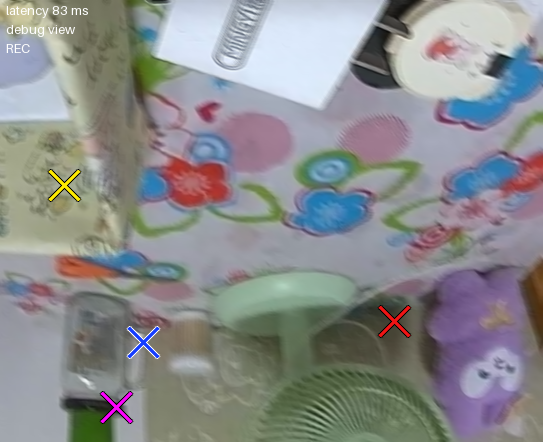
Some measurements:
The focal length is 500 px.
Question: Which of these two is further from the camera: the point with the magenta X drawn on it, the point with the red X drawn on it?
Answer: the point with the red X drawn on it

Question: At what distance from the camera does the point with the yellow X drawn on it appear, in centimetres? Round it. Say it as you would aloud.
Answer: twenty-six centimetres

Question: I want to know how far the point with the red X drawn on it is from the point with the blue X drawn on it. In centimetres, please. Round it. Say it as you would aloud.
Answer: thirty-five centimetres

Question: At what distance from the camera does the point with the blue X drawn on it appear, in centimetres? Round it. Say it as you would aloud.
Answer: sixty-eight centimetres

